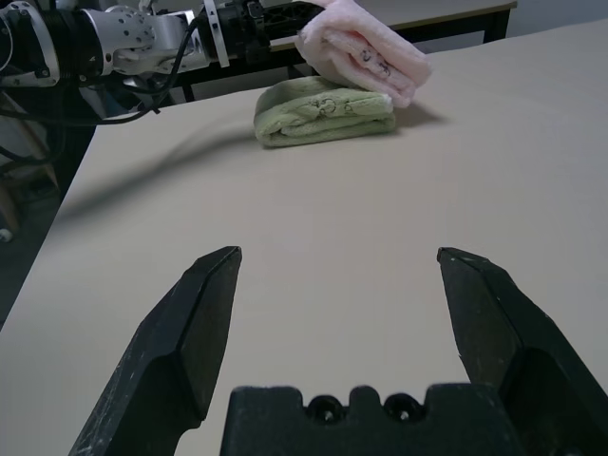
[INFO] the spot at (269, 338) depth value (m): 0.243
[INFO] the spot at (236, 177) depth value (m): 0.422
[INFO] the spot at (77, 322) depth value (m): 0.275
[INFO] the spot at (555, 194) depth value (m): 0.314
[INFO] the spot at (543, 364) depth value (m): 0.074
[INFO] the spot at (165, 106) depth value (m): 0.662
